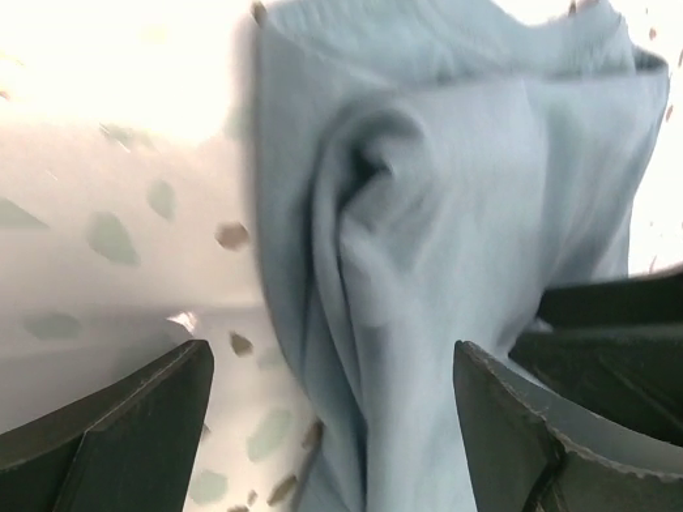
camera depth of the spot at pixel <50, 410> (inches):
5.0
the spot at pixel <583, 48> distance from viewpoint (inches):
10.7
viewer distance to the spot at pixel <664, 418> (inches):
7.6
